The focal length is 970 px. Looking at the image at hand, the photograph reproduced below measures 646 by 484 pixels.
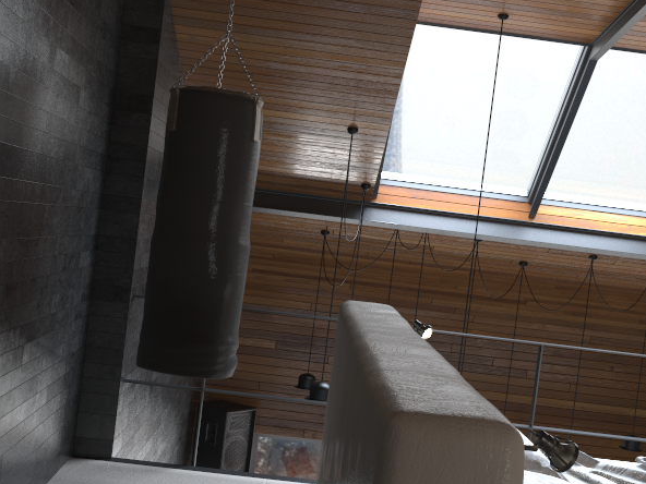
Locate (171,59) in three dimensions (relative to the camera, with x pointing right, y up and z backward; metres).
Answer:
(-0.89, 1.08, -5.74)

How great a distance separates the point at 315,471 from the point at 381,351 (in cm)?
838

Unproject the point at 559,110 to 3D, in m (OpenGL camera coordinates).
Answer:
(1.75, 0.97, -7.15)

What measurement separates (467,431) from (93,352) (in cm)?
401

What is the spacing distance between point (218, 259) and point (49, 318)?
2.74 feet

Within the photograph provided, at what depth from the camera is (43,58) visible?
3765 mm

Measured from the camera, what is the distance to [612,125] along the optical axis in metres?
7.26

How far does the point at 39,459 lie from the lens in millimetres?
4517

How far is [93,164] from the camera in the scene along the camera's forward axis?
4944mm

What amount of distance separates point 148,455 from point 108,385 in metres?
1.61

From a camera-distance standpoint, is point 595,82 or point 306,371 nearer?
point 595,82

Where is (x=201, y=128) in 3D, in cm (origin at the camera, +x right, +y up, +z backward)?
(-52, 49, -420)

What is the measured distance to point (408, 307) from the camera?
9.88m

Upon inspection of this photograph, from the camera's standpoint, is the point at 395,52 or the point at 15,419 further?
the point at 395,52

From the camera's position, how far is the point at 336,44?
568cm

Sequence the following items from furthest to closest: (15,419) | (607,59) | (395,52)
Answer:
(607,59) > (395,52) > (15,419)

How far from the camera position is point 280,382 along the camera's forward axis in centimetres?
998

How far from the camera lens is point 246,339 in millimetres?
9965

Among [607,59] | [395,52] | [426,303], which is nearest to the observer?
[395,52]

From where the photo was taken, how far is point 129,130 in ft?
17.4

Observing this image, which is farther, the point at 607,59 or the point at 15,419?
the point at 607,59

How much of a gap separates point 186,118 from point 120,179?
120cm

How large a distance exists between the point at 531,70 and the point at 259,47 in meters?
2.19
